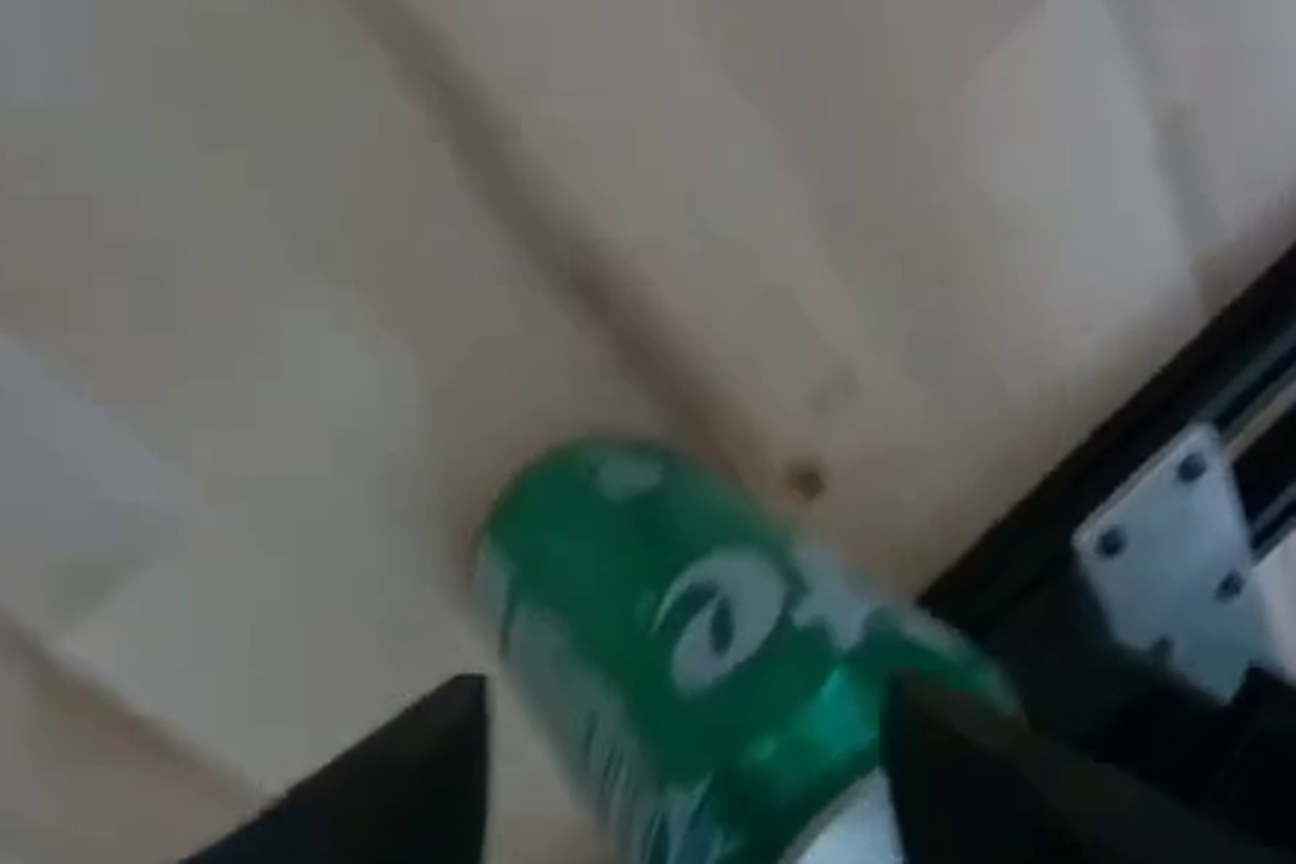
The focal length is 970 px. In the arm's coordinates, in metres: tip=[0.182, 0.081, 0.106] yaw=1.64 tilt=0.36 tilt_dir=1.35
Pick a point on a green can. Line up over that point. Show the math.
Green can: at (734, 731)
Where the gripper would land: (437, 399)
Error right in the image ≈ 0.019 m
Error up in the image ≈ -0.020 m
Image right, in the arm's axes = (cos(yaw), sin(yaw)) = (cos(1.64), sin(1.64)) = (-0.069, 0.998)
Image up, in the arm's axes = (-sin(yaw), cos(yaw)) = (-0.998, -0.069)
Move = error right × image right + error up × image up = 0.019 × (-0.069, 0.998) + (-0.020) × (-0.998, -0.069) = (0.019, 0.020) m
Target = tip + move = (0.182, 0.081) + (0.019, 0.020) = (0.201, 0.101) m
Length of the move = √(0.019² + 0.020²) = 0.028 m
Already lined up (within 0.02 m)? 0.028 ≥ 0.02, so no
